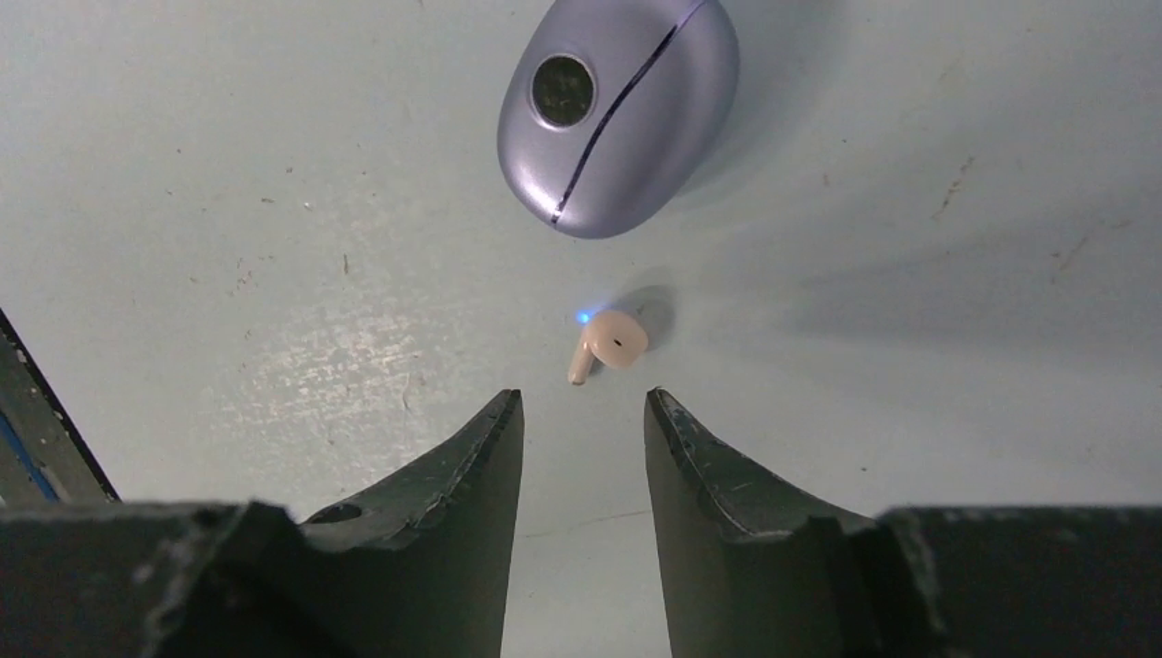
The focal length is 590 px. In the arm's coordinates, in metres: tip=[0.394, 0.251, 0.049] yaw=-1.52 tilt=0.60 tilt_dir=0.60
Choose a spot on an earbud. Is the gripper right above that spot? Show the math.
Earbud: at (615, 342)
Spot straight below the gripper: (611, 362)
Gap right in the image ≈ 0.000 m
Gap up in the image ≈ 0.006 m
Image right, in the arm's axes = (cos(yaw), sin(yaw)) = (cos(-1.52), sin(-1.52)) = (0.051, -0.999)
Image up, in the arm's axes = (-sin(yaw), cos(yaw)) = (0.999, 0.051)
Move = gap right * image right + gap up * image up = 0.000 * (0.051, -0.999) + 0.006 * (0.999, 0.051) = (0.006, 0.000) m
New position = tip + move = (0.394, 0.251) + (0.006, 0.000) = (0.400, 0.251) m
Length of the move = sqrt(0.006^2 + 0.000^2) = 0.006 m
Lined up (within 0.02 m)? 0.006 < 0.02, so yes
